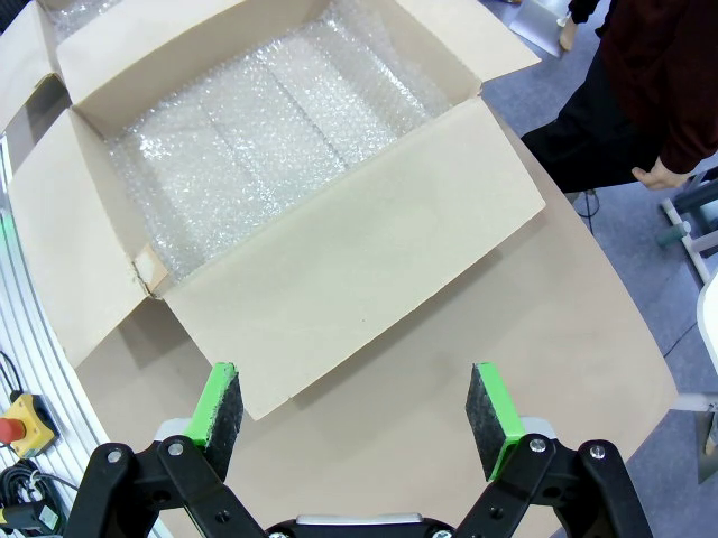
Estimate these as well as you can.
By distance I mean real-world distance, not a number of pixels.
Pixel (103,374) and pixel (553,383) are 19.7 inches apart.
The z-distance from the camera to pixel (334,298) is 14.6 inches.
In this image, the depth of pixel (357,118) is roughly 17.4 inches.
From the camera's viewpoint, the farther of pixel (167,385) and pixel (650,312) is pixel (650,312).
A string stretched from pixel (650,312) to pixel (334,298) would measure 57.4 inches.
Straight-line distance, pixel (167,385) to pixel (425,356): 10.7 inches.
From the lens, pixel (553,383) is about 15.7 inches away.
